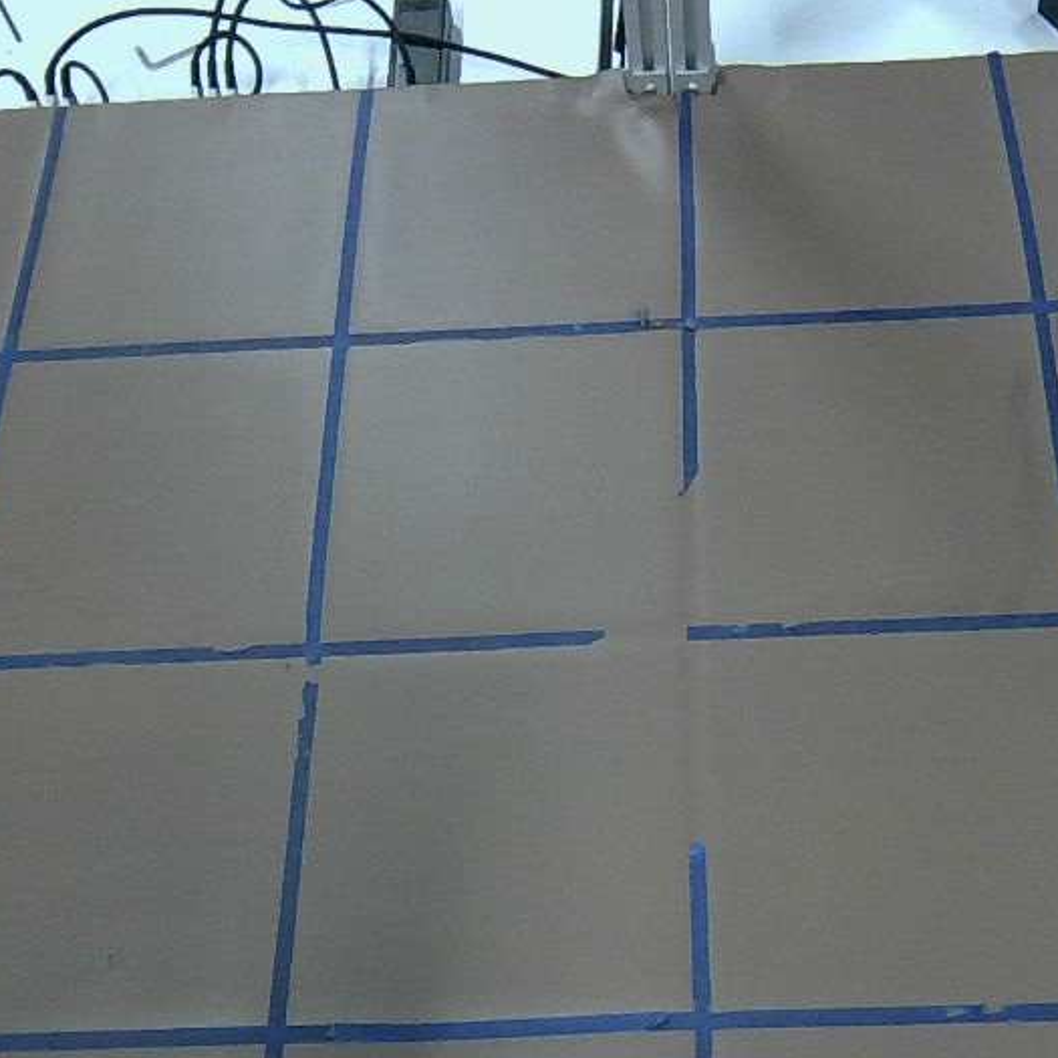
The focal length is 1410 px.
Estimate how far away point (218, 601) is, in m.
0.912
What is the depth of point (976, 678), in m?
0.863
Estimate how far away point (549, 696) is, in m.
0.872
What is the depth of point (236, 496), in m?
0.946
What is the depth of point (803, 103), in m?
1.054
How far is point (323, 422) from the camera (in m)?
0.966
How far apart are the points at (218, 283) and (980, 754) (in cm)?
63.9
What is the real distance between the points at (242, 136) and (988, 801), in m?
0.752
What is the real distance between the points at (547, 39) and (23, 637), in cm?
67.9
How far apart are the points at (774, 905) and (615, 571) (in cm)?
23.9
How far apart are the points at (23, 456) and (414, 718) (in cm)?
34.7
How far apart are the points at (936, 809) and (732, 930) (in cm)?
14.0
